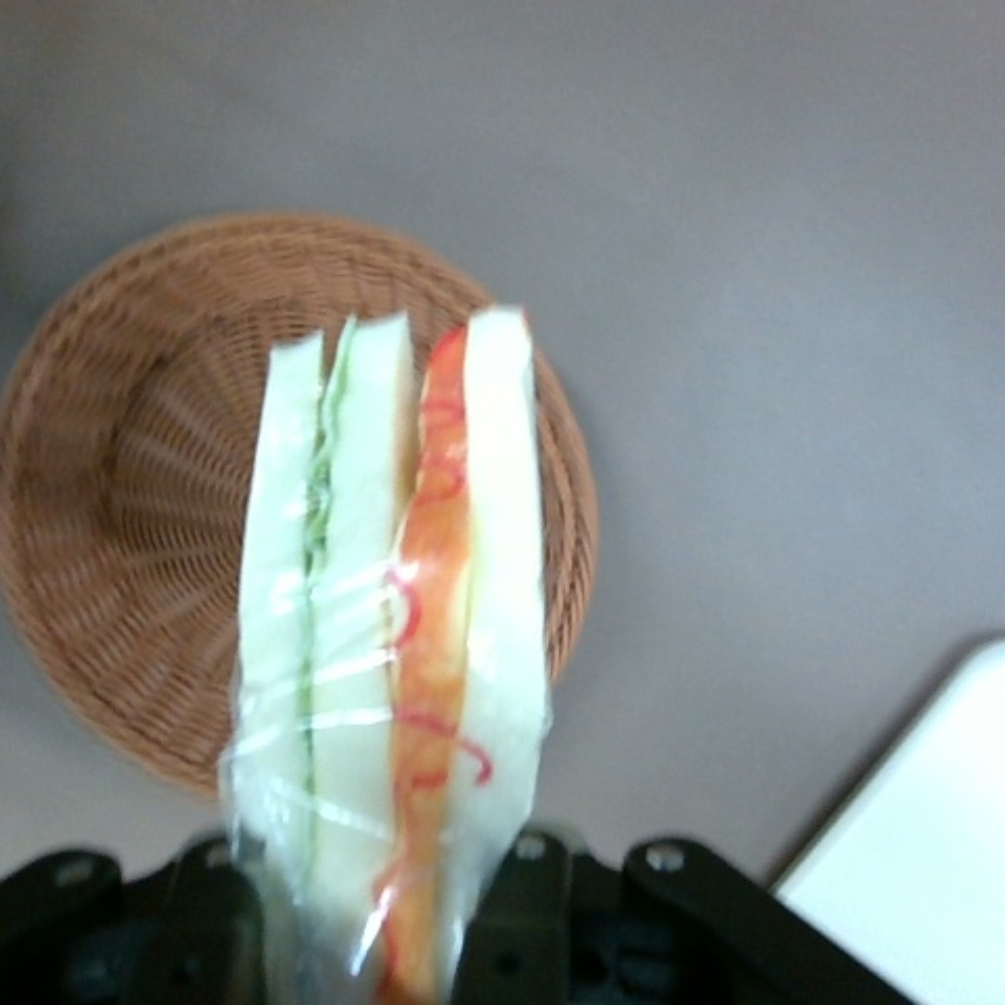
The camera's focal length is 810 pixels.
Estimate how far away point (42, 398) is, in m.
0.387
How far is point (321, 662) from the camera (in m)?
0.125
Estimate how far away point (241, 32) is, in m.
0.393
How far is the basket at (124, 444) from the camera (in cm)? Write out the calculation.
Physical span ≈ 26.8 cm
Edges: (55, 685), (319, 216)
Apparent span = sqrt((319 - 55)^2 + (685 - 216)^2) = 538 px
Depth = focal length * physical span / apparent span = 810 * 26.8 / 538 = 40.3 cm
